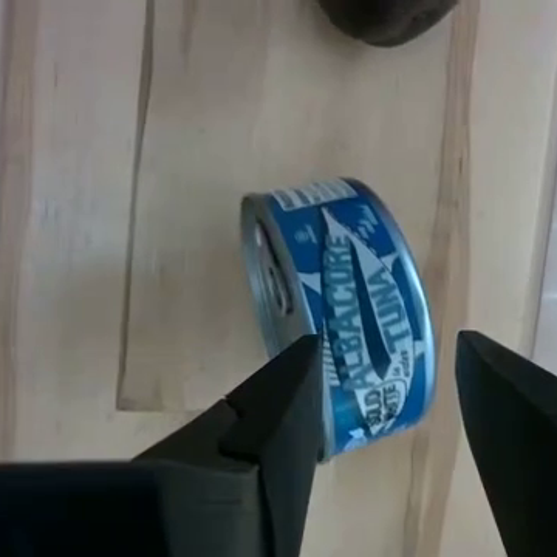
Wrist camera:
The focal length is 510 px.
fingertip-to-tin can seen at 328,260 displacement: 1.6 cm to the left / 1.6 cm up / 2.0 cm forward
